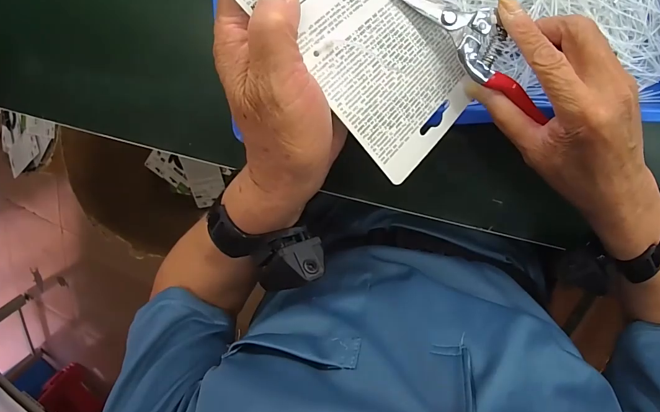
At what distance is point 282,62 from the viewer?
16.6 centimetres

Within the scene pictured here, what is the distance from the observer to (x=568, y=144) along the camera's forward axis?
7.24 inches

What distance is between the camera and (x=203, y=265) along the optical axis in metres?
0.30

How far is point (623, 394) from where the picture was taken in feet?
0.69

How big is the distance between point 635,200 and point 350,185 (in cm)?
23.2

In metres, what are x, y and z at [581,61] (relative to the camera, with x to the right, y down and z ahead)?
(0.145, -0.081, 0.173)

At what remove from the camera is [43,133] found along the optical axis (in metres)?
0.86

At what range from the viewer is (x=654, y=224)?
0.20m

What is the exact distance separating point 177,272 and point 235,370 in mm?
129

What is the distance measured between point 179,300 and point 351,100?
217 mm

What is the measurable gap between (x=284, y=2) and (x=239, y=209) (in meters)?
0.13

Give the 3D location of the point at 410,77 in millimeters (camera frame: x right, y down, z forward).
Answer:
(48, -76, 214)

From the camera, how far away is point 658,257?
0.690 ft

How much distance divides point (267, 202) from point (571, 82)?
0.616 ft

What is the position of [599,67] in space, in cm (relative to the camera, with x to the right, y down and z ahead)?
(15.0, -7.4, 16.2)

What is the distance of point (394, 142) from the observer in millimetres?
223

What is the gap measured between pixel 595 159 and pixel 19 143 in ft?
4.37

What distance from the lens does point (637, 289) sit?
24.2 centimetres
